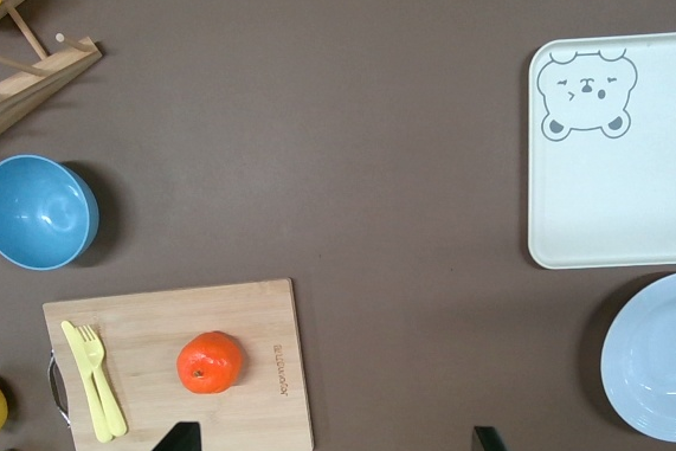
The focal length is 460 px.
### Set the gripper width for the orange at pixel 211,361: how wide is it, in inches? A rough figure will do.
From the image, the width of the orange at pixel 211,361 is estimated at 3 in.

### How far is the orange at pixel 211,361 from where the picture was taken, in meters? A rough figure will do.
Seen from the camera, the orange at pixel 211,361 lies at a depth of 0.54 m.

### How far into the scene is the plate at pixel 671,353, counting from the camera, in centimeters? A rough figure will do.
The range from the camera to the plate at pixel 671,353 is 58 cm.

